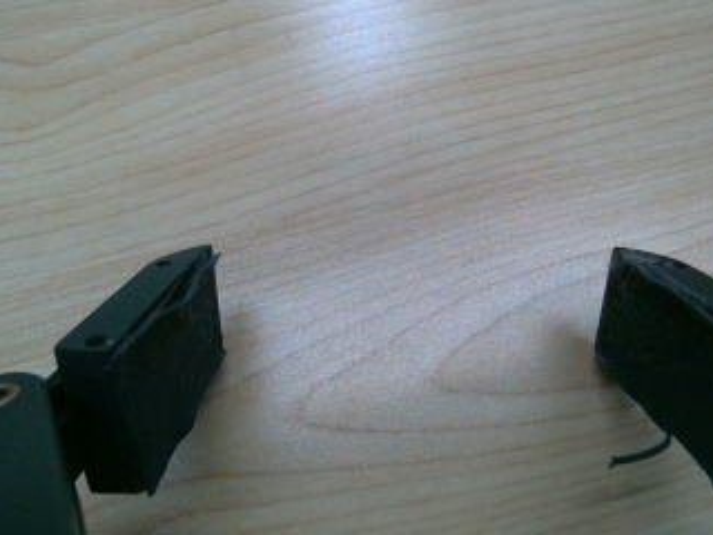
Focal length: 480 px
The point at [59, 96] appears at a camera distance of 5.5in.
Comparing how far the point at [119, 491] and the point at [70, 85] are from the camera, the nearer is the point at [119, 491].
From where the picture was taken, the point at [696, 244] is about 4.6in away.
In this image, the depth of the point at [177, 299] is roughly 3.1in.
The estimated depth of the point at [12, 132] from the camera is 5.2in.
In camera coordinates, the point at [259, 304] has a depth of 4.3in.
